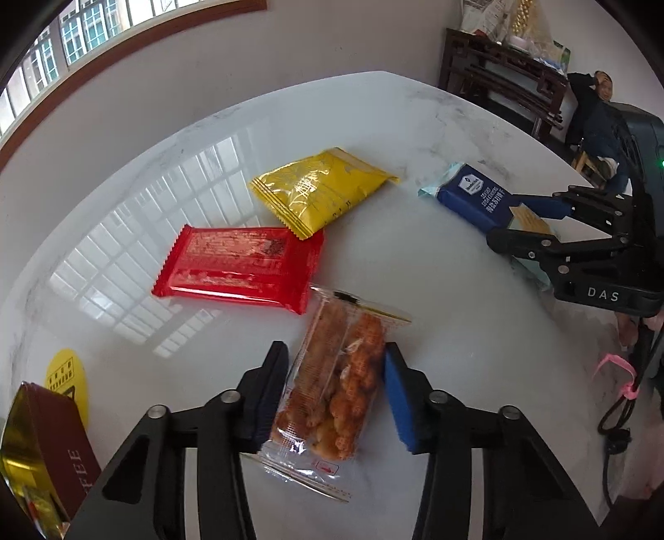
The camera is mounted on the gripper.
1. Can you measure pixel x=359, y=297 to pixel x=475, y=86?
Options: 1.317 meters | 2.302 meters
2.302 meters
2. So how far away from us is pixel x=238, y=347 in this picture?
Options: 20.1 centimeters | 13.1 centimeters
13.1 centimeters
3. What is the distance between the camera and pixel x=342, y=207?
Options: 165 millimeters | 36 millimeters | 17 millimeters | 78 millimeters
165 millimeters
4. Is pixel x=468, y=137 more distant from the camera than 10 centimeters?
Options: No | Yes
Yes
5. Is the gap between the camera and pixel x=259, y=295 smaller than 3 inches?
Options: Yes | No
No
